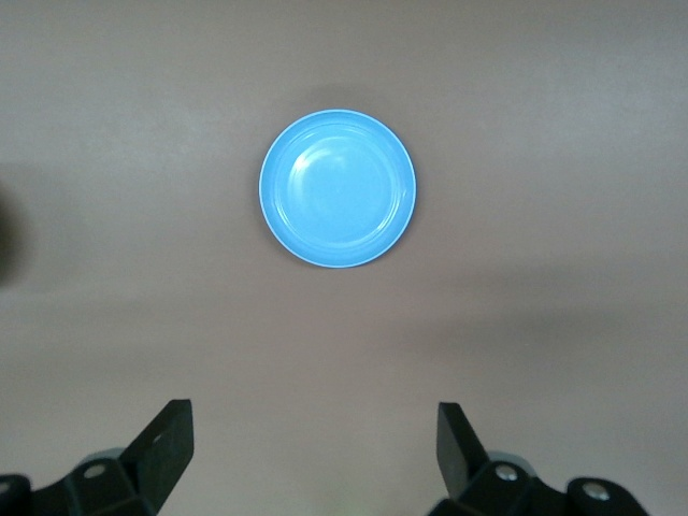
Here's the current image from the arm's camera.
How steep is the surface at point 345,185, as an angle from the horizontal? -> 1 degree
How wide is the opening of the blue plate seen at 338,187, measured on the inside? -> 18 centimeters
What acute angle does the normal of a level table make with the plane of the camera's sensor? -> 81 degrees
